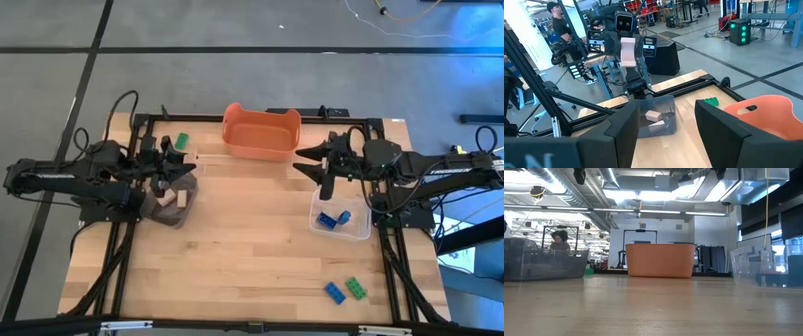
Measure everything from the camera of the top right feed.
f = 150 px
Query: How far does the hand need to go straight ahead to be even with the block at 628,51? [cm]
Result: ~29.9 centimeters.
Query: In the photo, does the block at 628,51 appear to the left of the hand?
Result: Yes.
